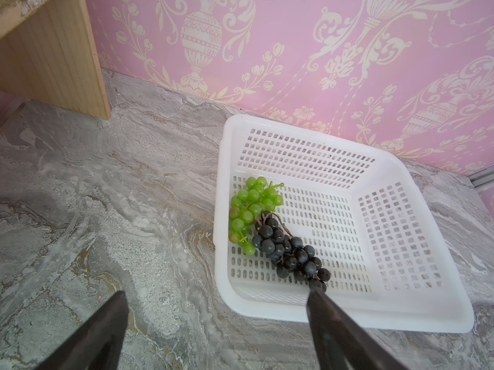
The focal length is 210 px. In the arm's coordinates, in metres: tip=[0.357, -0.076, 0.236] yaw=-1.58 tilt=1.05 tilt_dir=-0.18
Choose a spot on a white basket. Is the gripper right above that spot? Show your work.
White basket: at (355, 208)
Where the gripper would land: (172, 312)
Error right in the picture ≈ 0.353 m
Error up in the picture ≈ 0.174 m
Picture right, in the arm's axes = (cos(yaw), sin(yaw)) = (cos(-1.58), sin(-1.58)) = (-0.009, -1.000)
Picture up, in the arm's axes = (-sin(yaw), cos(yaw)) = (1.000, -0.009)
Move = error right × picture right + error up × picture up = 0.353 × (-0.009, -1.000) + 0.174 × (1.000, -0.009) = (0.171, -0.355) m
Target = tip + move = (0.357, -0.076) + (0.171, -0.355) = (0.528, -0.431) m
Length of the move = √(0.171² + (-0.355)²) = 0.394 m
Lined up (within 0.02 m)? 0.394 ≥ 0.02, so no
